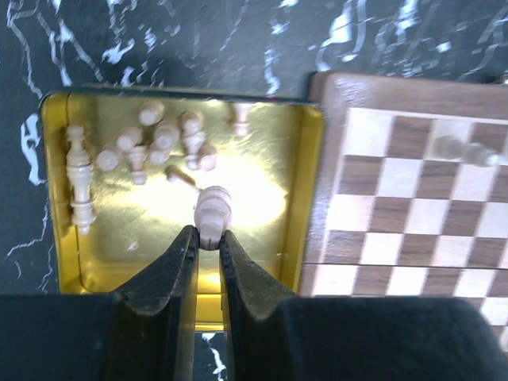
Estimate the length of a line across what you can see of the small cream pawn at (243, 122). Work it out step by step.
Real size ≈ 2.2 cm
Opposite edges: (243, 102), (243, 136)
Size in pixels = 136 − 102 = 34 px
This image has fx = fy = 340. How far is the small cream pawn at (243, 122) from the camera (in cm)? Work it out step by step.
Depth = focal length × real size / size in pixels = 340 × 2.2 / 34 = 22.0 cm
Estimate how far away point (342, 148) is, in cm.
24.3
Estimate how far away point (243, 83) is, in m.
0.248
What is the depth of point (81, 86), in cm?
22.4
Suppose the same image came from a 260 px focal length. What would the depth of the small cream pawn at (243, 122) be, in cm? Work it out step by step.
Depth = focal length × real size / size in pixels = 260 × 2.2 / 34 = 16.8 cm
